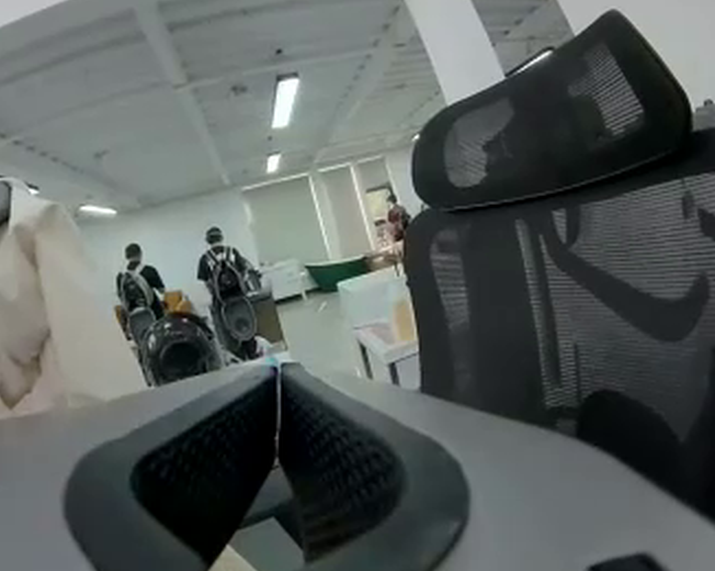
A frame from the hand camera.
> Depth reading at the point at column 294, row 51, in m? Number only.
2.33
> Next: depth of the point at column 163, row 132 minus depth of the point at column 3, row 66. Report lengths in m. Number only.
1.96
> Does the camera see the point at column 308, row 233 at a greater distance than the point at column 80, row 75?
Yes.
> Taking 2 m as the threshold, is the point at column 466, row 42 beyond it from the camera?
No.
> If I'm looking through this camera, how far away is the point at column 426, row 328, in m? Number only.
0.50
